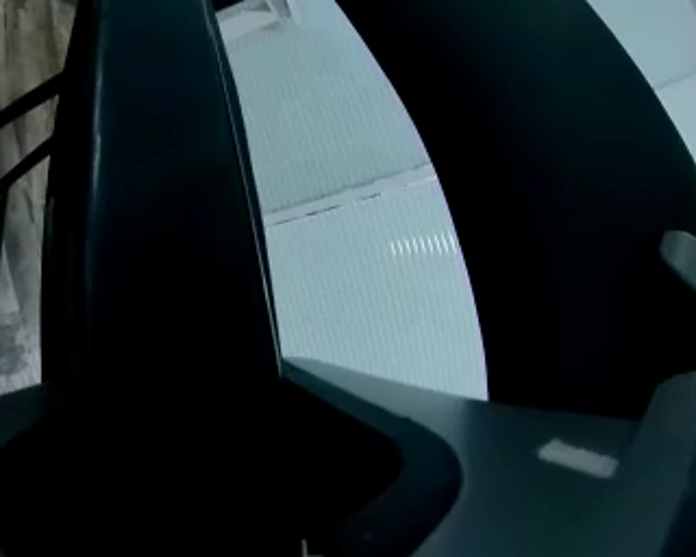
The surface at (11, 75) lies at roughly 0.419 m from the camera.
Of the surface at (381, 333) and the surface at (29, 127), the camera is closer to the surface at (29, 127).
Along the camera's viewing axis, the surface at (377, 79) is 0.935 m out.
The scene depth at the surface at (418, 164) is 1.001 m.
